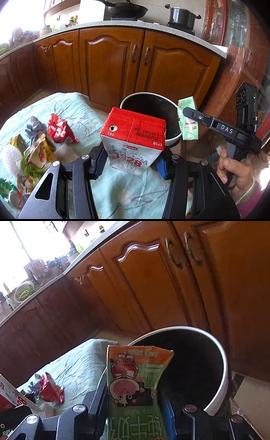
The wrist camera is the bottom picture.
**Question:** How far away from the viewer does the green carton near <137, 403> sit?
[a] 142 mm
[b] 66 mm
[c] 45 mm
[d] 97 mm
**Answer:** d

**Question:** What's the camera depth reading for point <4, 399>?
[a] 161 mm
[b] 56 mm
[c] 113 mm
[d] 79 mm
**Answer:** c

**Question:** From this vantage point, how far off is point <247, 302>?
[a] 541 mm
[b] 375 mm
[c] 782 mm
**Answer:** b

**Question:** Estimate the distance that separates point <4, 399> and the green carton near <137, 403>.
[a] 140 mm
[b] 65 mm
**Answer:** a

**Question:** Tell me the distance from the camera to point <58, 418>.
[a] 21 mm
[b] 39 mm
[c] 71 mm
**Answer:** c

**Question:** what depth is point <223, 387> at
[a] 339 mm
[b] 148 mm
[c] 224 mm
[d] 98 mm
**Answer:** b

